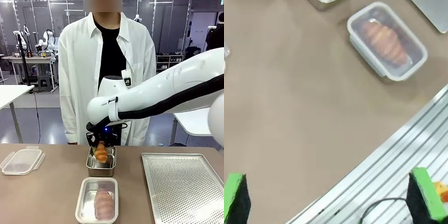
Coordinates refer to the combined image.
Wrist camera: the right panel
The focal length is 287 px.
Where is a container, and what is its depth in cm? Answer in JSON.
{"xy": [354, 23], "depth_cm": 66.4}
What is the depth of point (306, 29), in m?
0.691
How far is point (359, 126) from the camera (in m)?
0.648
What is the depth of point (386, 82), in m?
0.689
